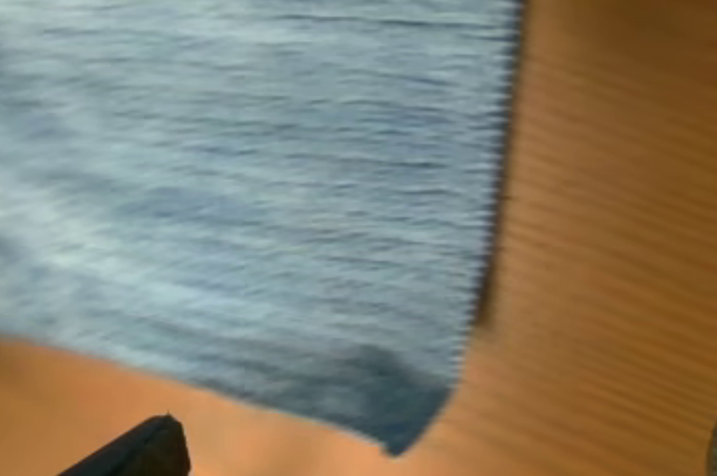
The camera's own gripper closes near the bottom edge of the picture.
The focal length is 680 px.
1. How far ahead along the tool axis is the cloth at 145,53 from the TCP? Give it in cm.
Approximately 10.1 centimeters.
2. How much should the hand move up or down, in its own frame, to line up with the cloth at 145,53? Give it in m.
Go 0.038 meters up.
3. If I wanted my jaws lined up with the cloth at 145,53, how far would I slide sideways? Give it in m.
It comes to 0.075 meters left.
